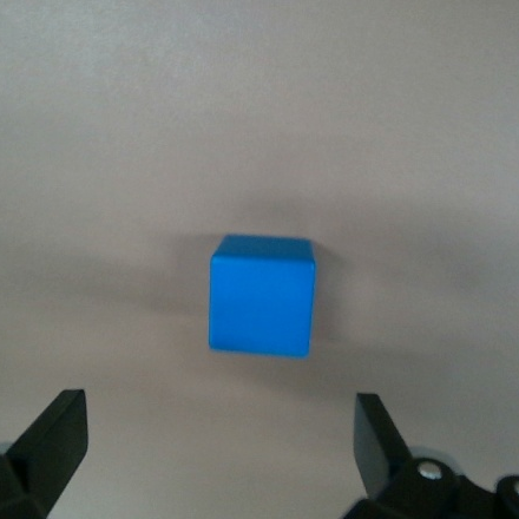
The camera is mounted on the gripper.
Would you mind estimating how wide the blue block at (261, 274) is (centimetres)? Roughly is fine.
5

